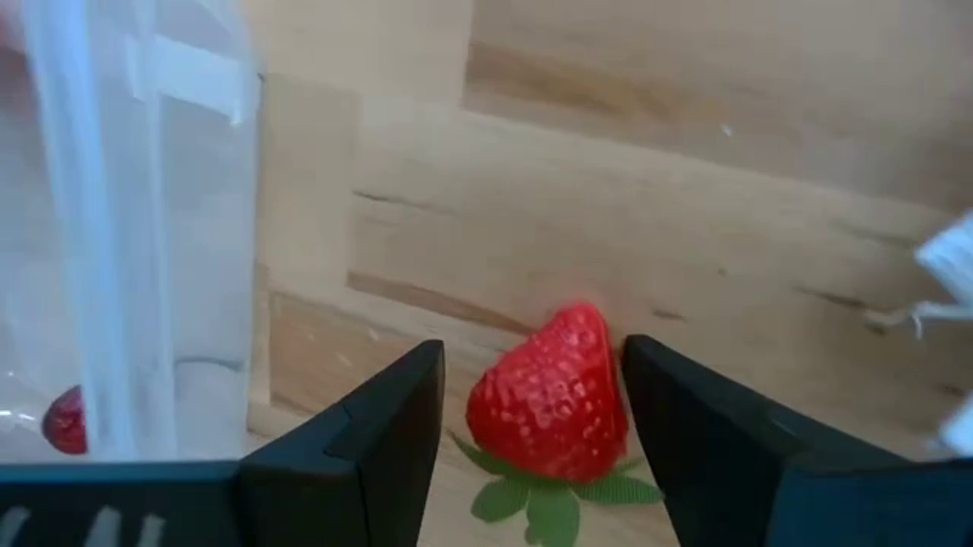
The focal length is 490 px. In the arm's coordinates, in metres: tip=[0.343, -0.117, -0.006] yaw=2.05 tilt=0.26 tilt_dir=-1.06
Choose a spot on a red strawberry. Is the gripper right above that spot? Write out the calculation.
Red strawberry: at (549, 403)
Spot straight below the gripper: (538, 361)
Error right in the picture ≈ 0.005 m
Error up in the picture ≈ 0.001 m
Picture right, in the arm's axes = (cos(yaw), sin(yaw)) = (cos(2.05), sin(2.05)) = (-0.461, 0.887)
Picture up, in the arm's axes = (-sin(yaw), cos(yaw)) = (-0.887, -0.461)
Move = error right × picture right + error up × picture up = 0.005 × (-0.461, 0.887) + 0.001 × (-0.887, -0.461) = (-0.003, 0.004) m
Target = tip + move = (0.343, -0.117) + (-0.003, 0.004) = (0.340, -0.113) m
Distance to move = √((-0.003)² + 0.004²) = 0.005 m
Lined up (within 0.02 m)? 0.005 < 0.02, so yes
